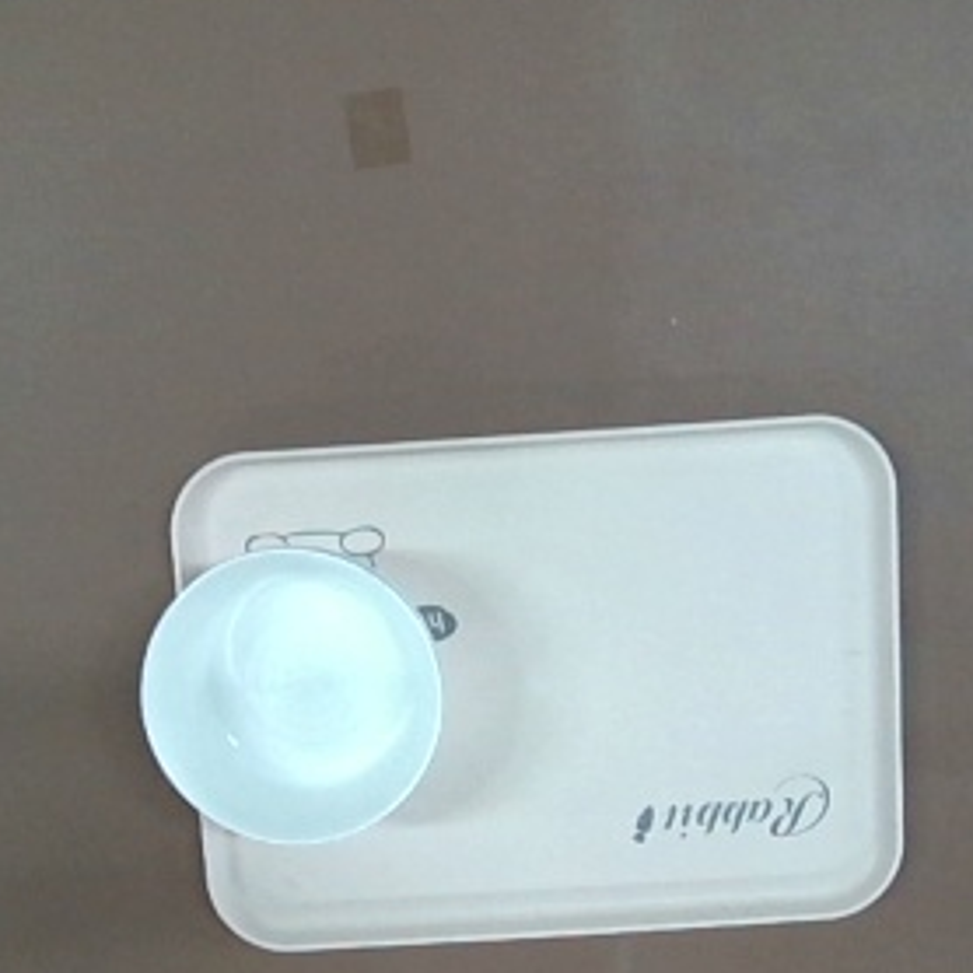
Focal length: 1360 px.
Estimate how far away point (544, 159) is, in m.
0.553
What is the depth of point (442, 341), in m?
0.566
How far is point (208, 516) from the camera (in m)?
0.577
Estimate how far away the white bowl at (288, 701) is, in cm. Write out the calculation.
True size ~ 12.0 cm
Edges: (141, 696), (442, 696)
Size in pixels = 442 - 141 = 301 px
Distance from the camera = focal length * true size / size in pixels = 1360 * 12.0 / 301 = 54.2 cm
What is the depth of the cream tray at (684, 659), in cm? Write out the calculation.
True size ~ 22.0 cm
Edges: (529, 437), (560, 936)
Size in pixels = sqrt((560 - 529)**2 + (936 - 437)**2) = 500 px
Distance from the camera = focal length * true size / size in pixels = 1360 * 22.0 / 500 = 59.8 cm
